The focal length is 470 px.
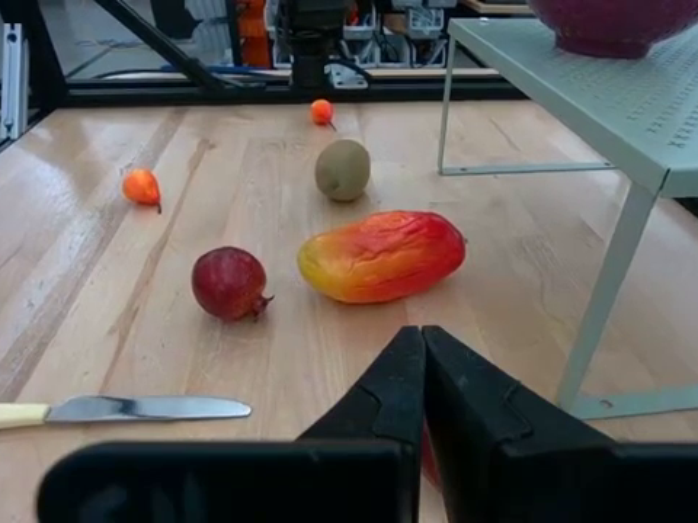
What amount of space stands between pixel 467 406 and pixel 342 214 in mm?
384

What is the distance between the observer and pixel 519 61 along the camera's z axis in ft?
0.959

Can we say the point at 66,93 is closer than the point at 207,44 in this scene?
Yes

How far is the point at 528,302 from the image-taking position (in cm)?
33.9

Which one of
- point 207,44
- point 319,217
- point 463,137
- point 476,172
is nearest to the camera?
point 319,217

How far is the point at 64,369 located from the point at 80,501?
306 mm

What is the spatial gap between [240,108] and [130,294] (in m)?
0.419

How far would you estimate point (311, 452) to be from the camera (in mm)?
34

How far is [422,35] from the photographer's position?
227.0cm

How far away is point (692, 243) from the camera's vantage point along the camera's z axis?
1.317 feet

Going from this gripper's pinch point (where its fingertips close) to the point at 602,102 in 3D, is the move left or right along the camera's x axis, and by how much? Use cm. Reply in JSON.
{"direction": "right", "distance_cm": 11.2}

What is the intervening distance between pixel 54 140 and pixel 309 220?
1.270ft

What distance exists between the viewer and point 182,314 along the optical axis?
1.102ft

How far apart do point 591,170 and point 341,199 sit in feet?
0.973

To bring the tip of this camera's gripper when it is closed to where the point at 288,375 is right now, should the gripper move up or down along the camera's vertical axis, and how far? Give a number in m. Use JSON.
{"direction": "down", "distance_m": 0.052}

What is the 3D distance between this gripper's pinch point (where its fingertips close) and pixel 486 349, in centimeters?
21.2

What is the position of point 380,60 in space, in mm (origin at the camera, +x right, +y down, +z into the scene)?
(159, -999, 2312)

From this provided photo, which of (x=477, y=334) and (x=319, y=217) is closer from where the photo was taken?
(x=477, y=334)

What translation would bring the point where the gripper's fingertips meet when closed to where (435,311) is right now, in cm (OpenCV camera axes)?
(4.6, 1.7, 22.6)

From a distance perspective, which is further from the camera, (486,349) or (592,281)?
(592,281)

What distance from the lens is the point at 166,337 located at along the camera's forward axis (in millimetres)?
318

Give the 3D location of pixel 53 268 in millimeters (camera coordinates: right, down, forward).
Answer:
(-234, 5, 382)

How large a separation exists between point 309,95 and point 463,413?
27.30 inches

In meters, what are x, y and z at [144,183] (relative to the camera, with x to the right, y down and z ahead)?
(-0.193, -0.074, 0.453)

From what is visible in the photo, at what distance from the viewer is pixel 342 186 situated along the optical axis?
17.51 inches

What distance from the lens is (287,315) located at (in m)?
0.333

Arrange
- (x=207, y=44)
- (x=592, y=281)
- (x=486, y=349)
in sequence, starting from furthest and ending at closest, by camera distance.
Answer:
1. (x=207, y=44)
2. (x=592, y=281)
3. (x=486, y=349)
